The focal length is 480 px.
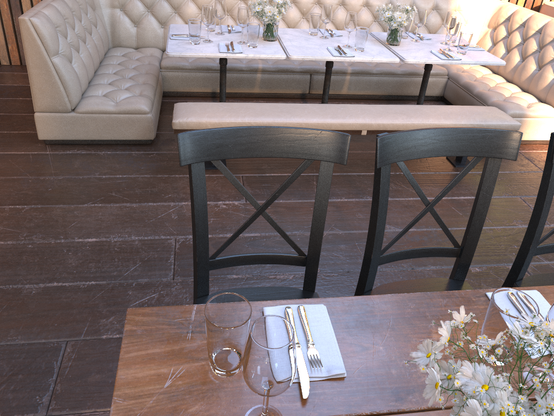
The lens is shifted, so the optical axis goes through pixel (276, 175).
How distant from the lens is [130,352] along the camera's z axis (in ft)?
3.29

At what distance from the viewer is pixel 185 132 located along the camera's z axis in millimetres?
1272

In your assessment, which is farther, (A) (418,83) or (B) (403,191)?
(A) (418,83)

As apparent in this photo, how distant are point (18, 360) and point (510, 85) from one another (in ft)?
13.5

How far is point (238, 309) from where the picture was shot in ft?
3.18

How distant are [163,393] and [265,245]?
160 cm

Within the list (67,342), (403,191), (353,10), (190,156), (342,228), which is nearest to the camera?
(190,156)

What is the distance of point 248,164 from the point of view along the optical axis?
3.26m

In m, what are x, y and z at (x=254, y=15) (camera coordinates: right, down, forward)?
(-0.16, -1.13, 3.38)

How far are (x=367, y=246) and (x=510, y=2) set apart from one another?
4.21 metres

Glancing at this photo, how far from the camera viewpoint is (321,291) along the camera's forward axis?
2246 mm

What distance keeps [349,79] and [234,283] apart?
2.67 metres

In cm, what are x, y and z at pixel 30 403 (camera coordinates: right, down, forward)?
(-86, 79, 166)

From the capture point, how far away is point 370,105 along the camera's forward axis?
10.8ft

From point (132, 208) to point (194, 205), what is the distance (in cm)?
147

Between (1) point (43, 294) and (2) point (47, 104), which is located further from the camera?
(2) point (47, 104)

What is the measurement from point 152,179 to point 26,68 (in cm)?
250

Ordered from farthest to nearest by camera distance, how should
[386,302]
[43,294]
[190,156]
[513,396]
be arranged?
[43,294], [190,156], [386,302], [513,396]

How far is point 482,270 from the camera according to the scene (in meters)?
2.46

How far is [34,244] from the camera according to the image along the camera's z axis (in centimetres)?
239

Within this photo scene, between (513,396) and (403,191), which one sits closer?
(513,396)

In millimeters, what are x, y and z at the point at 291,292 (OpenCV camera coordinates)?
(49, 385, 1578)

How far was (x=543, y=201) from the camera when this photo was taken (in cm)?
156
